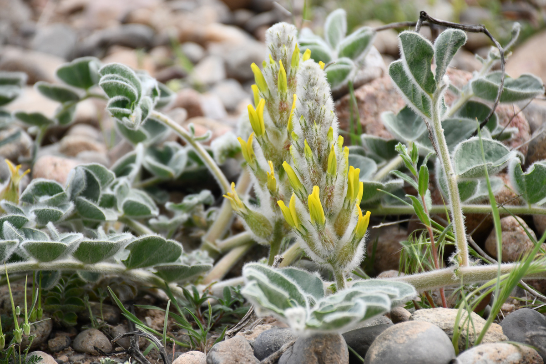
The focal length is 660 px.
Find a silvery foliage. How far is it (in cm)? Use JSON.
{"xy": [315, 300], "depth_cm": 32.5}
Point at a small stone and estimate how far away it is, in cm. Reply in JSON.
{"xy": [450, 321], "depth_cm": 33.5}
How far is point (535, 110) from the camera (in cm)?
51.2
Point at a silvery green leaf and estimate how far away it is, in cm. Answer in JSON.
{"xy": [475, 160], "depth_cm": 37.7}
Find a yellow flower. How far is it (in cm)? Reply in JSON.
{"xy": [316, 207], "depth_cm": 32.1}
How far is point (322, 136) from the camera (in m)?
0.327
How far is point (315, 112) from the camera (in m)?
0.326
